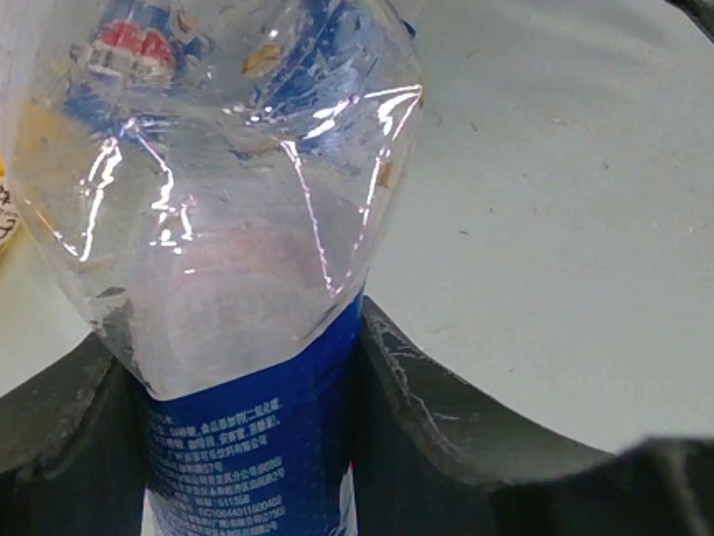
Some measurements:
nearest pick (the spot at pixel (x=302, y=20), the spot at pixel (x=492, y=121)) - The spot at pixel (x=302, y=20).
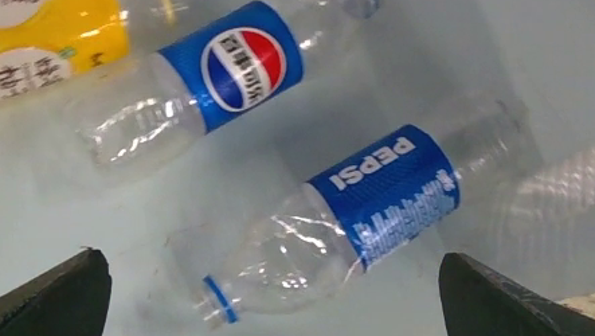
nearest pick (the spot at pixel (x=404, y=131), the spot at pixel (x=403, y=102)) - The spot at pixel (x=404, y=131).
